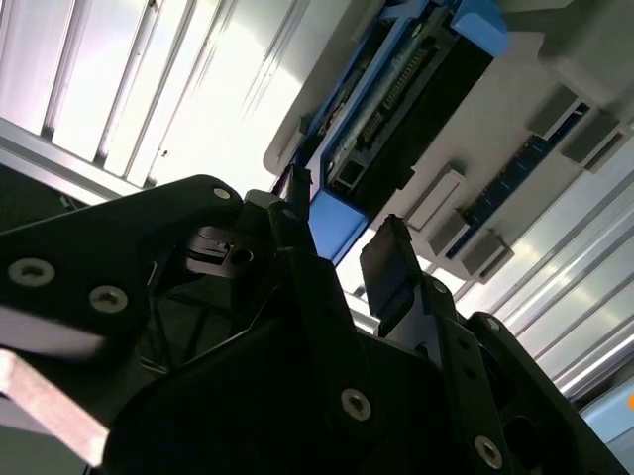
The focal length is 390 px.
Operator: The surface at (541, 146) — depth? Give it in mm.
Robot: I'd say 264 mm.
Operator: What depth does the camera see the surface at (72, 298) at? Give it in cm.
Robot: Approximately 6.0 cm.
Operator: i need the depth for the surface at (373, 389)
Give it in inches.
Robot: It's roughly 2.6 in from the lens.
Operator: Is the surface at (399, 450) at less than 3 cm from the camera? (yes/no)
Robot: no
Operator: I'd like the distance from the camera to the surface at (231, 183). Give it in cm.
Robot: Roughly 30.7 cm.
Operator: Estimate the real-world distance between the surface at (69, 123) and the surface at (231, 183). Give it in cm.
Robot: 12.3 cm
